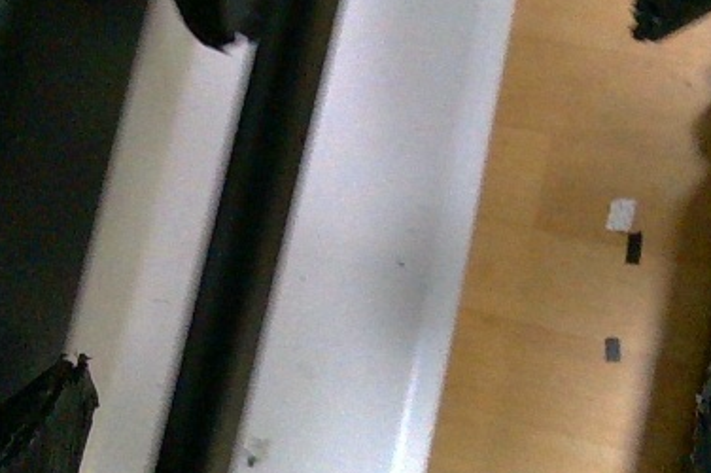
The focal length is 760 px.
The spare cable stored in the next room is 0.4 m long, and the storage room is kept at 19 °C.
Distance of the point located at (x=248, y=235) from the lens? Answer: Around 3.3 inches.
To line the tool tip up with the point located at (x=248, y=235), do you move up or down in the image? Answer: Up.
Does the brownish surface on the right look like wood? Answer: Yes, the surface on the right has a wood-like look.
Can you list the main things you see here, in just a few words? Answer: Wood-look surface, white panels, dark gap, small flat pieces, black gripper tips.
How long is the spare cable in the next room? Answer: The spare cable is 0.4 m long.
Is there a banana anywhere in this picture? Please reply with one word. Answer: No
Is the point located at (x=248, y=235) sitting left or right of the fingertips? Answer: Left.
